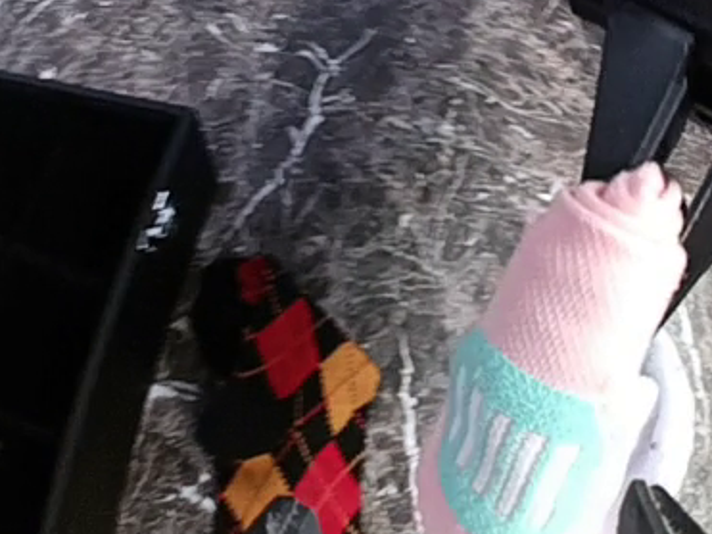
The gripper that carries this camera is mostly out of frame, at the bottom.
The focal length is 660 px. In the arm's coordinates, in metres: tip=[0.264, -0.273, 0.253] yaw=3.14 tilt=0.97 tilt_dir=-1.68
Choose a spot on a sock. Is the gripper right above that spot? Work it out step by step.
Sock: at (569, 383)
Where the gripper would land: (436, 528)
Offset right in the image ≈ 0.022 m
Offset up in the image ≈ 0.028 m
Image right, in the arm's axes = (cos(yaw), sin(yaw)) = (cos(3.14), sin(3.14)) = (-1.000, 0.002)
Image up, in the arm's axes = (-sin(yaw), cos(yaw)) = (-0.002, -1.000)
Move = offset right × image right + offset up × image up = 0.022 × (-1.000, 0.002) + 0.028 × (-0.002, -1.000) = (-0.022, -0.028) m
New position = tip + move = (0.264, -0.273) + (-0.022, -0.028) = (0.242, -0.301) m
Distance to move = √((-0.022)² + (-0.028)²) = 0.036 m
Lined up (within 0.02 m)? 0.036 ≥ 0.02, so no
